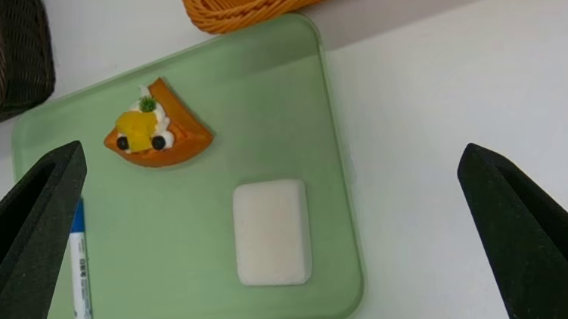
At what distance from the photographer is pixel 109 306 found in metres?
0.48

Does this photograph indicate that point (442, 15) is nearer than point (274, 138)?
Yes

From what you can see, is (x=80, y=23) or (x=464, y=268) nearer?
(x=464, y=268)

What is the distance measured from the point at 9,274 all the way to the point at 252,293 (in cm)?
37.0

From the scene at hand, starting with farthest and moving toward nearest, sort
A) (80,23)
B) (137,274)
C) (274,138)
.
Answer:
(80,23) > (137,274) > (274,138)

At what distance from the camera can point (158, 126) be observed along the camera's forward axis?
43.0cm

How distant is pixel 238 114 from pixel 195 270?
0.15m

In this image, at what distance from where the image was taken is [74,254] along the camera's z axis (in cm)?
49.0

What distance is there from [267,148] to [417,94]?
131 millimetres

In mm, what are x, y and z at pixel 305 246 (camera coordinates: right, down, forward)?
(16, 70, 395)

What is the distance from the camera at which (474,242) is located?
0.37 metres

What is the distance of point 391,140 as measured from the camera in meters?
0.40

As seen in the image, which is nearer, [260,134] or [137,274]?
[260,134]

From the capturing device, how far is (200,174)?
1.514 feet

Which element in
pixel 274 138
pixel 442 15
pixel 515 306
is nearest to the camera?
pixel 515 306

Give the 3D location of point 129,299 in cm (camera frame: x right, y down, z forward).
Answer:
(-15.6, 14.2, 47.5)

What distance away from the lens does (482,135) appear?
381 millimetres

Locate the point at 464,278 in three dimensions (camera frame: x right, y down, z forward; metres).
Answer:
(0.131, 0.088, 0.373)

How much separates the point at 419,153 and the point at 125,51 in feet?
1.05

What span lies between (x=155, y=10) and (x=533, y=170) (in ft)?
1.24

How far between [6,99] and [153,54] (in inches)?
6.07

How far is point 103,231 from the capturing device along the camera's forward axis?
49.6 cm

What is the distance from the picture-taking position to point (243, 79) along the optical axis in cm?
45.6
